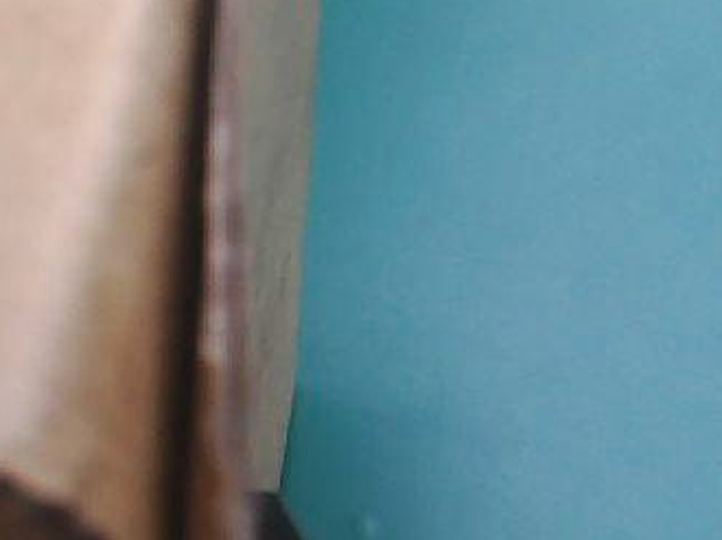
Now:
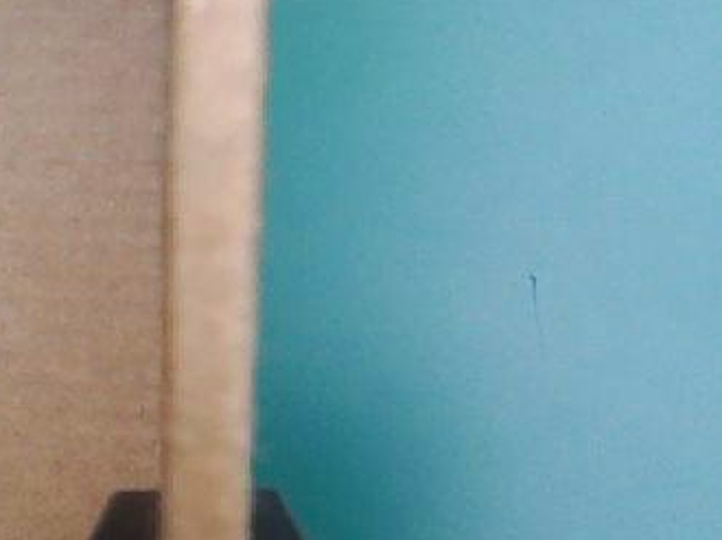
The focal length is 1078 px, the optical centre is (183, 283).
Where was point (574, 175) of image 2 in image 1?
out of view
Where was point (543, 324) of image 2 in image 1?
out of view
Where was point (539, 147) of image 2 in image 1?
out of view
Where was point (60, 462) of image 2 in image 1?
out of view
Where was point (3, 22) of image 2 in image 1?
out of view
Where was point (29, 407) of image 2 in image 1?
out of view
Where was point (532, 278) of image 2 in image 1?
out of view
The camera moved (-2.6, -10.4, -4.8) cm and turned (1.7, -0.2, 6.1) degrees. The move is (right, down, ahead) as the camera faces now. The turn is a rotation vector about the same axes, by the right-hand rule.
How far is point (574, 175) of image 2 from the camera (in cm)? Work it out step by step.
In image 1: out of view, so can't triangulate
Depth by eye: about 33.1 cm
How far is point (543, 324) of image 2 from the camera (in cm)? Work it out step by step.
In image 1: out of view, so can't triangulate
Depth by eye: about 31.9 cm
